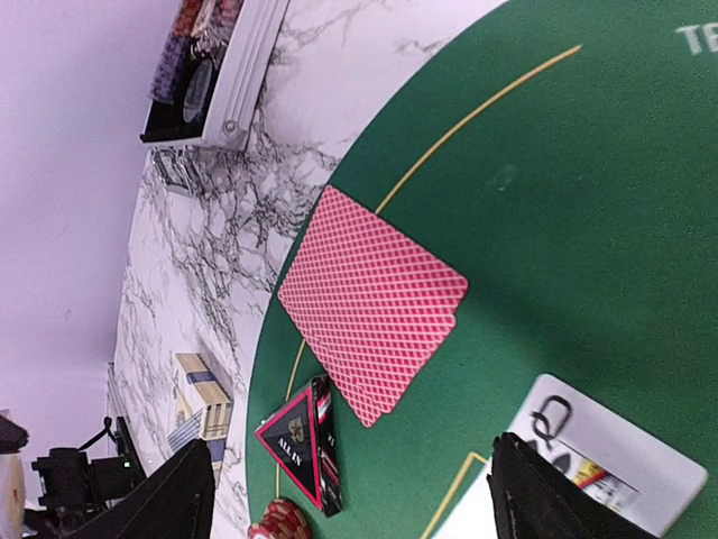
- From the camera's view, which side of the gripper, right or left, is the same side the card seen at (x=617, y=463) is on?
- Right.
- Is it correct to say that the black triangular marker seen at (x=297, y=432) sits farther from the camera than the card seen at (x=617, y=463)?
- Yes.
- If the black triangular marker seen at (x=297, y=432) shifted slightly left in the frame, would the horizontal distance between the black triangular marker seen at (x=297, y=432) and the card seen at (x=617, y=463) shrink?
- No.
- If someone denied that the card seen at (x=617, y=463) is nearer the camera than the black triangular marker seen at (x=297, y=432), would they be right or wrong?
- Wrong.
